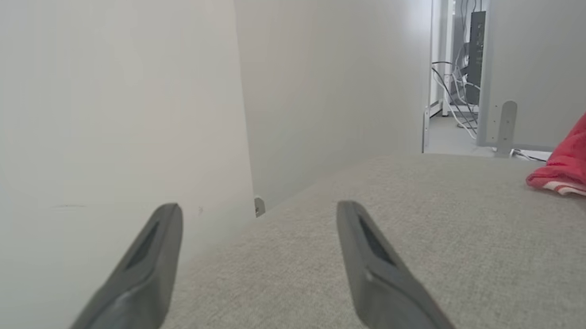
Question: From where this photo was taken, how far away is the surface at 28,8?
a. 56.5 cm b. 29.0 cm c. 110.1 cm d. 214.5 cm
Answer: b.

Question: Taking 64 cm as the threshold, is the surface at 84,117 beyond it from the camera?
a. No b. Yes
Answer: a.

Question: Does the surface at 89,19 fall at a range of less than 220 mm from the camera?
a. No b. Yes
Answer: a.

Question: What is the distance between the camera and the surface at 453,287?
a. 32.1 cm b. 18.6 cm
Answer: b.

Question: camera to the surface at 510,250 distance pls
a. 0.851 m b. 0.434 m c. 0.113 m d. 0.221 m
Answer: d.

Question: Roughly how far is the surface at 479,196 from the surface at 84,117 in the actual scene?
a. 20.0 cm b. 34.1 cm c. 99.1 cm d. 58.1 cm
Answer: b.

